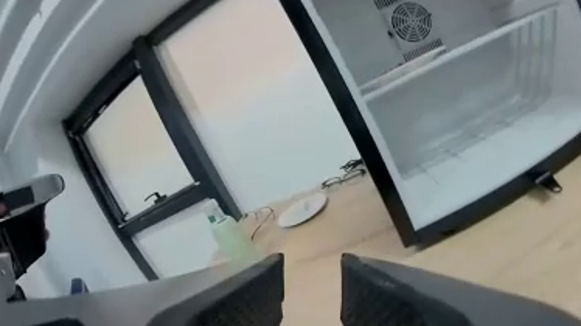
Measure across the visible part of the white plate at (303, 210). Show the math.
True size ≈ 14.8 cm
Opposite edges: (279, 225), (325, 195)
Apparent size = √((325 − 279)² + (225 − 195)²) = 55 px
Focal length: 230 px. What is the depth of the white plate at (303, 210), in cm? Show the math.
Distance = focal length × true size / apparent size = 230 × 14.8 / 55 = 61.9 cm
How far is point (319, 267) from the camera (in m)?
0.372
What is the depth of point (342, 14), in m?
0.428
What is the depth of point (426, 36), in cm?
42.1
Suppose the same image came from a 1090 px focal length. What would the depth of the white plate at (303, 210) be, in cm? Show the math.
Distance = focal length × true size / apparent size = 1090 × 14.8 / 55 = 293.3 cm
